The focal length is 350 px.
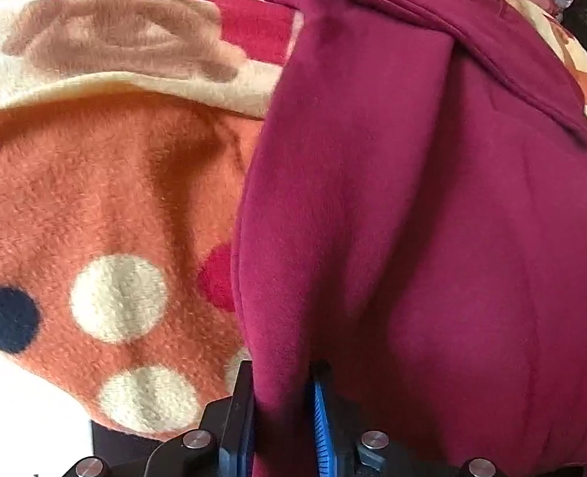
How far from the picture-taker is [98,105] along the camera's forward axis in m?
0.129

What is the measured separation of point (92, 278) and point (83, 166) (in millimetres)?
44

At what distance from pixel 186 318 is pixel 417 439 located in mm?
106

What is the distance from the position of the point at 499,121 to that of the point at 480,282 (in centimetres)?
13.0

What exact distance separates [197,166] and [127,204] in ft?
0.112

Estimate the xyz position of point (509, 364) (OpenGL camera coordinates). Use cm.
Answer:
(10.3, -5.5, -13.6)

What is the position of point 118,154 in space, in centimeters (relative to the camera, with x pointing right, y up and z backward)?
(-6.8, 3.5, -12.5)

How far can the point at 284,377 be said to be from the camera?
0.099 metres

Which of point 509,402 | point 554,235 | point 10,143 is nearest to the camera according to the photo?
point 10,143

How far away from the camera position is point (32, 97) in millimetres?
109

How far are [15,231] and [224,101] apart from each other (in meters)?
0.102

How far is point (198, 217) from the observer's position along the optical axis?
0.134 m

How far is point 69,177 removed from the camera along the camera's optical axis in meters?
0.115

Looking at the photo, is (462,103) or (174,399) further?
(462,103)

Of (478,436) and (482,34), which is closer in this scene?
(478,436)

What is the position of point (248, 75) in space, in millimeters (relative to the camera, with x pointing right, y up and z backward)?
(-23, 89, -175)

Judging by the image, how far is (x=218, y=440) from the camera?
0.073m

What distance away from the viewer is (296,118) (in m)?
0.145

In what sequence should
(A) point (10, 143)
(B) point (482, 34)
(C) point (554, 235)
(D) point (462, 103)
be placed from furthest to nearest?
(B) point (482, 34), (D) point (462, 103), (C) point (554, 235), (A) point (10, 143)

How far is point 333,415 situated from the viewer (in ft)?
0.272

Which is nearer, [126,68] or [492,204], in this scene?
[126,68]

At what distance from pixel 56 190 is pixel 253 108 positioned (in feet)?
0.300

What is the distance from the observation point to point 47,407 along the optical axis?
109 millimetres
